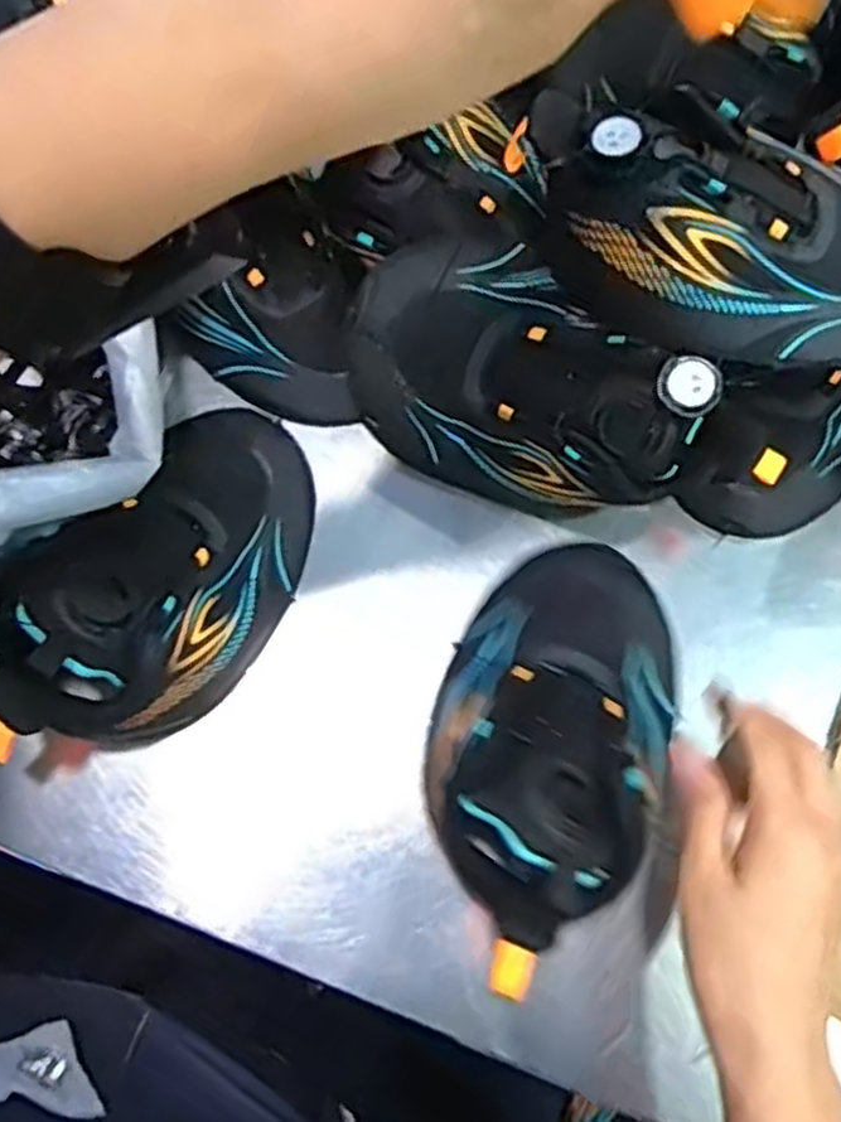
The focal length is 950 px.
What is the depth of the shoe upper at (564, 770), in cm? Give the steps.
Edge pixels: (573, 542), (518, 1001)
Physical size ≈ 21.4 cm
Size in pixels = √((573 − 518)² + (1001 − 542)²) = 462 px
Depth = focal length × physical size ÷ size in pixels = 950 × 21.4 ÷ 462 = 44.0 cm
